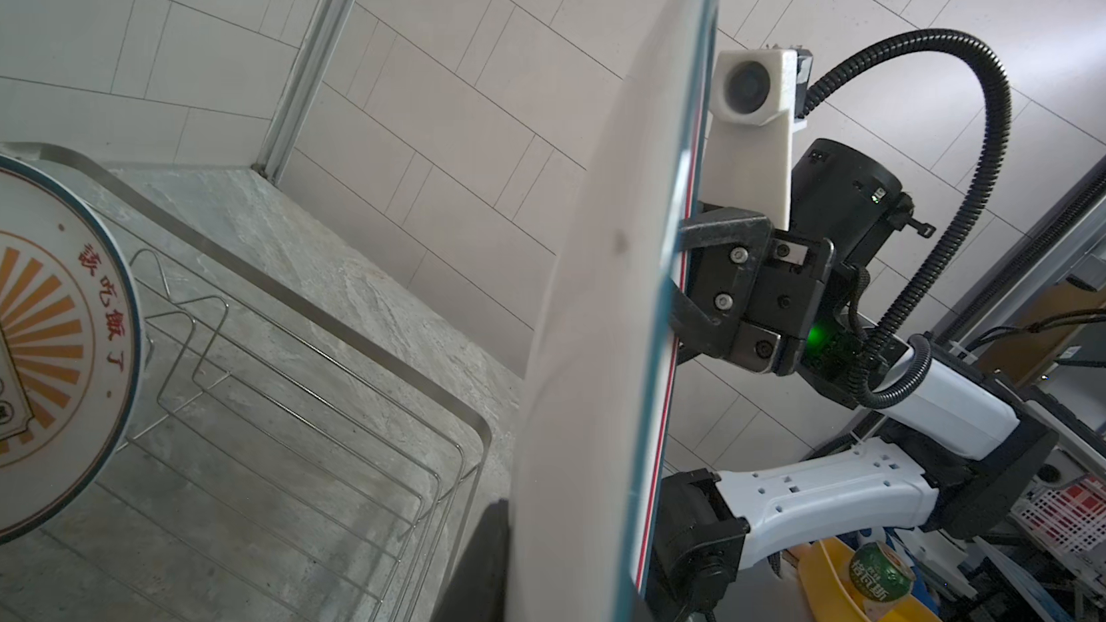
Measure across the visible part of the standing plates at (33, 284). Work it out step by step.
Actual span ≈ 15.8 cm
Edge pixels: (18, 161), (62, 509)
Apparent span = √((62 − 18)² + (509 − 161)²) = 351 px
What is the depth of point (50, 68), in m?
0.47
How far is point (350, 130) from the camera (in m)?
0.77
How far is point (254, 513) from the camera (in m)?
0.32
